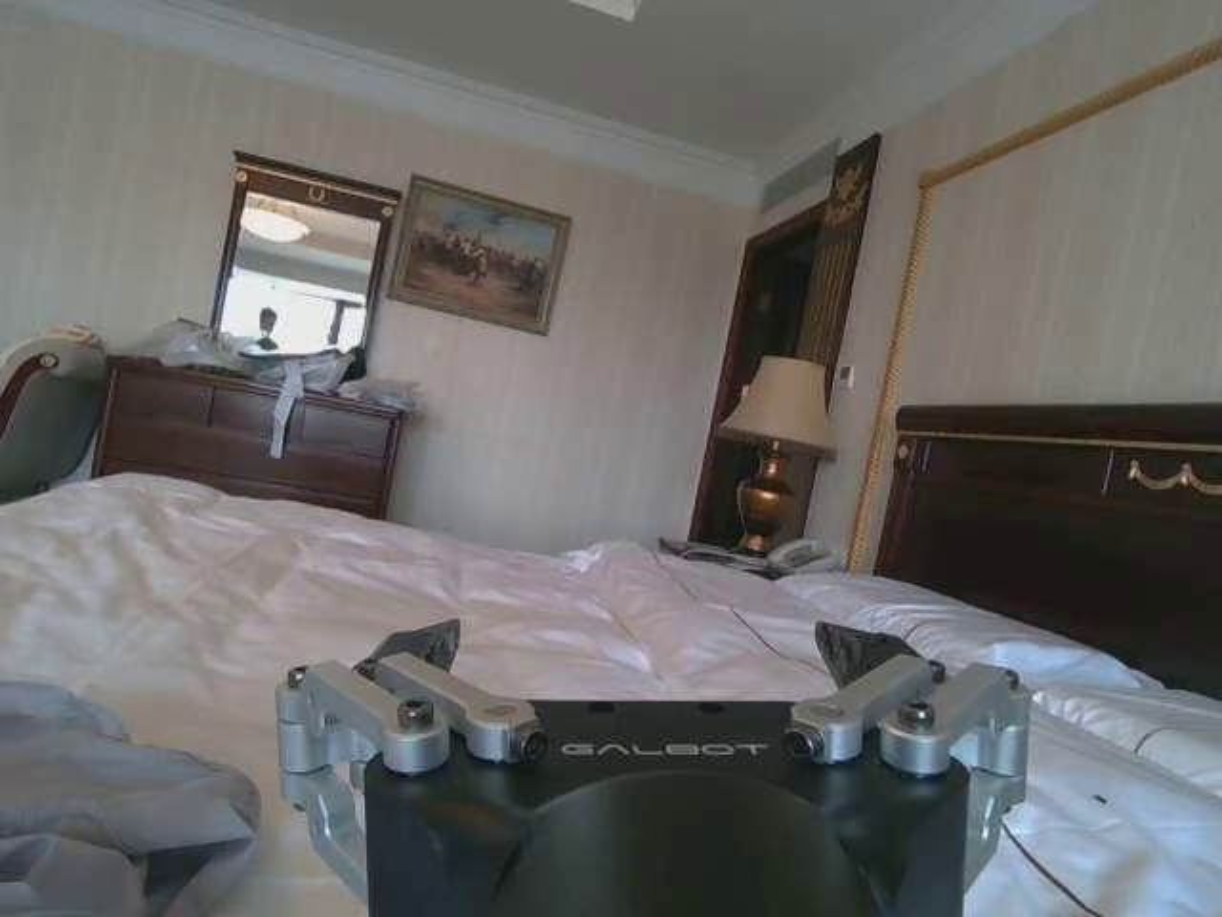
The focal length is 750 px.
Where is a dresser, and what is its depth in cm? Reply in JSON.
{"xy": [193, 425], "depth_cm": 306.1}
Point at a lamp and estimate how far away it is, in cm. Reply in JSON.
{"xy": [783, 411], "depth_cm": 261.1}
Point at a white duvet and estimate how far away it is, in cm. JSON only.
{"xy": [159, 597], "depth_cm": 91.7}
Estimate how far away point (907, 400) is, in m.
2.43
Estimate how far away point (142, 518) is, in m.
1.33
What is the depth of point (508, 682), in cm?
86.6
